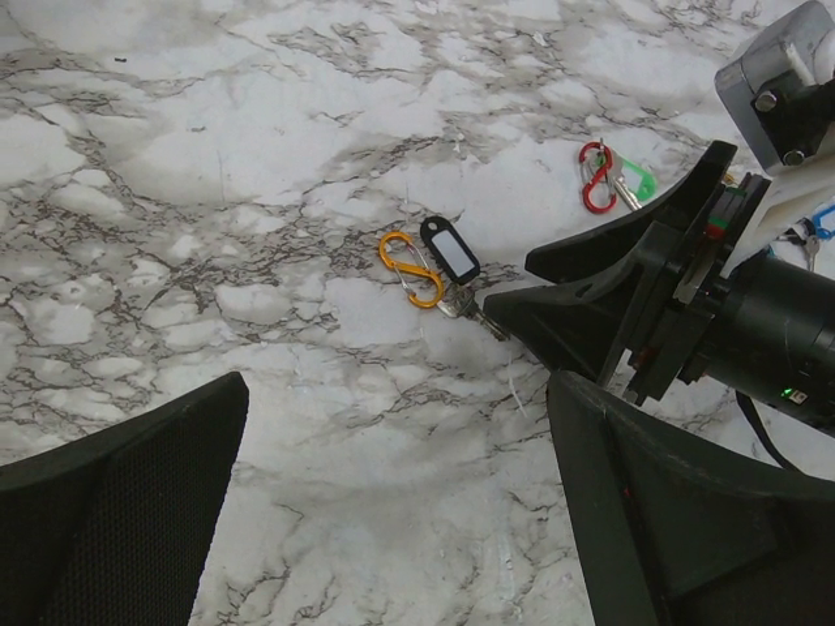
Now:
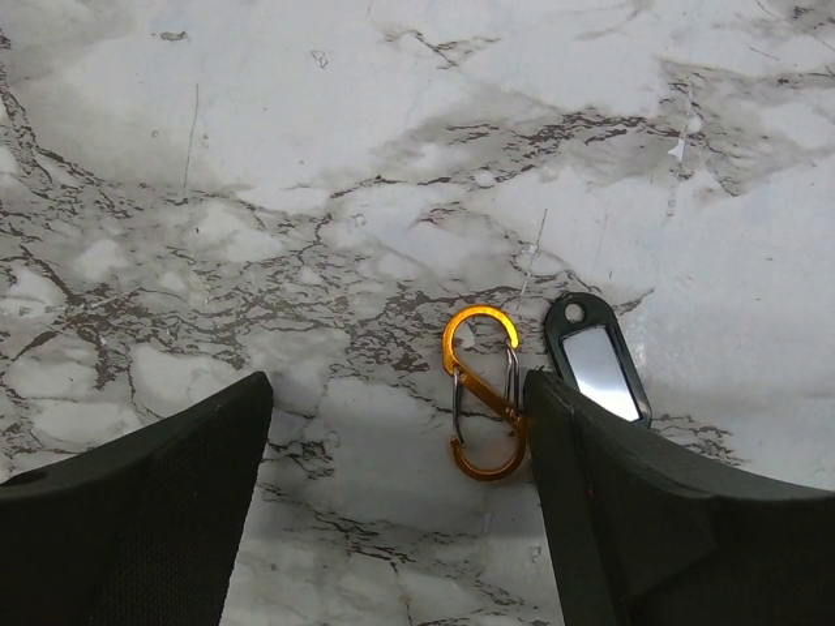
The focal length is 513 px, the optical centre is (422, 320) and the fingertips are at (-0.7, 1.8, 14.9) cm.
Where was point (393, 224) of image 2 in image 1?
[337, 201]
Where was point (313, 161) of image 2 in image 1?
[289, 178]
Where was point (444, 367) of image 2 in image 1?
[383, 263]
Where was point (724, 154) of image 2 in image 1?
[477, 147]
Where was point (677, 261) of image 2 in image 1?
[471, 195]
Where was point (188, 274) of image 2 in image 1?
[237, 244]
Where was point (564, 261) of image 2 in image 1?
[421, 204]
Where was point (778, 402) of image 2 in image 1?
[533, 245]
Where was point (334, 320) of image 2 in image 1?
[320, 251]
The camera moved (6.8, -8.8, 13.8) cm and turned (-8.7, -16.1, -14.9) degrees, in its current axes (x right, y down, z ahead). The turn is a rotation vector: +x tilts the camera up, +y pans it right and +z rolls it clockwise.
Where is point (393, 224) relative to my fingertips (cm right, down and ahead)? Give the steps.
Same point in image 1: (337, 201)
Lens distortion: small
Without the rotation = (337, 201) rotated by (8.7, 16.1, 14.9) degrees = (526, 115)
Disparity in x = 526 − 393 = 133 px
Pixels from centre = 526 − 422 = 104 px
Depth = (focal length × move right − pixels from centre × move ahead) ÷ disparity = (513 × 6.8 − 104 × 13.8) ÷ 133 = (3488.4 − 1435.2) ÷ 133 = 2053.2 ÷ 133 = 15.4 cm
Right of the camera = (x − centre x) × depth ÷ focal length = (393 − 422) × 15.4 ÷ 513 = -0.9 cm
Down from the camera = (y − centre y) × depth ÷ focal length = (224 − 320) × 15.4 ÷ 513 = -2.9 cm
Offset = (right, down, depth) − fingertips = (-0.9, -2.9, 15.4) − (-0.7, 1.8, 14.9) = (-0.2, -4.7, 0.5) cm
Between the fingers? no
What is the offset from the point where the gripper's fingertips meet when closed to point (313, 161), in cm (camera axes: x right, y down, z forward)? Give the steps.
Same point in image 1: (289, 178)
Lens distortion: small
Without the rotation = (289, 178) rotated by (8.7, 16.1, 14.9) degrees = (484, 82)
Disparity in x = 484 − 313 = 171 px
Pixels from centre = 484 − 422 = 62 px
Depth = (focal length × move right − pixels from centre × move ahead) ÷ disparity = (513 × 6.8 − 62 × 13.8) ÷ 171 = (3488.4 − 855.6) ÷ 171 = 2632.8 ÷ 171 = 15.4 cm
Right of the camera = (x − centre x) × depth ÷ focal length = (313 − 422) × 15.4 ÷ 513 = -3.3 cm
Down from the camera = (y − centre y) × depth ÷ focal length = (161 − 320) × 15.4 ÷ 513 = -4.8 cm
Offset = (right, down, depth) − fingertips = (-3.3, -4.8, 15.4) − (-0.7, 1.8, 14.9) = (-2.6, -6.6, 0.5) cm
Between the fingers? no
